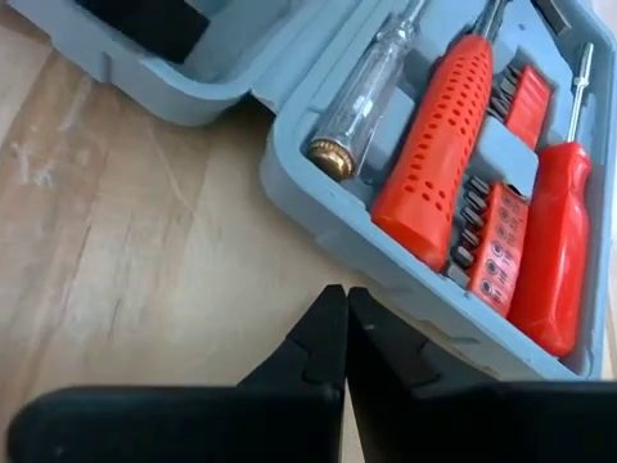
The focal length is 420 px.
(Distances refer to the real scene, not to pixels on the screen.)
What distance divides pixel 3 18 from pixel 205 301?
0.09 meters

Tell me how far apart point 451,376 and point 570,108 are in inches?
6.76

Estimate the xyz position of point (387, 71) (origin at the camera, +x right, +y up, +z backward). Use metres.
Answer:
(0.024, 0.049, -0.128)

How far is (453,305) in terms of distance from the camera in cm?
11.2

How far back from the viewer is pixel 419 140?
12.5 cm

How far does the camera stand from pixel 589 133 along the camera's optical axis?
7.24 inches

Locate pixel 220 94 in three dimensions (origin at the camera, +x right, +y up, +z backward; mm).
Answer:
(-22, 34, -103)

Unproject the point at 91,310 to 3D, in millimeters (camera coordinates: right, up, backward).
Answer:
(-50, -18, -95)

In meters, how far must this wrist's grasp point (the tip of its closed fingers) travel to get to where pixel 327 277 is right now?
0.02

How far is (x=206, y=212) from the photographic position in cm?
11.6

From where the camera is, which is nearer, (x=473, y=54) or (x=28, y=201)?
(x=28, y=201)

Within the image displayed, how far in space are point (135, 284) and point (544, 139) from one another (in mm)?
163

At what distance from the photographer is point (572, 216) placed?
14.9cm

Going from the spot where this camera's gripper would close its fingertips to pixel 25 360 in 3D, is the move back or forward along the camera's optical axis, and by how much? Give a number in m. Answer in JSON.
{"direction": "back", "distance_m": 0.023}

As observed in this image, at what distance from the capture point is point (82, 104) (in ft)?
0.35

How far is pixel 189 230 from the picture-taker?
4.42 inches

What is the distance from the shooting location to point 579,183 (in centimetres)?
16.0

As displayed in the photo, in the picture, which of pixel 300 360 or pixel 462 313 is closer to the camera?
pixel 300 360

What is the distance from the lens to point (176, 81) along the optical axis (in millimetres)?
100

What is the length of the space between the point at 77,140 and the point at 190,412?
3.67 inches

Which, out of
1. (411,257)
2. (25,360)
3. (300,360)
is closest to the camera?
(300,360)

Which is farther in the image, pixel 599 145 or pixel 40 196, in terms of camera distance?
pixel 599 145

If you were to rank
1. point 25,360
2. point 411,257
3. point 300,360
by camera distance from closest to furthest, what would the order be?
point 300,360 → point 25,360 → point 411,257

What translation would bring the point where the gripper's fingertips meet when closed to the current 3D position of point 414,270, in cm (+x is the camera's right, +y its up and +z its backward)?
(1.7, 1.0, 0.0)

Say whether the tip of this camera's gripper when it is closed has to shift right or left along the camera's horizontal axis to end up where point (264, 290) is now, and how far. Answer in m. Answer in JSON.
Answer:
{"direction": "left", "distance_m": 0.023}
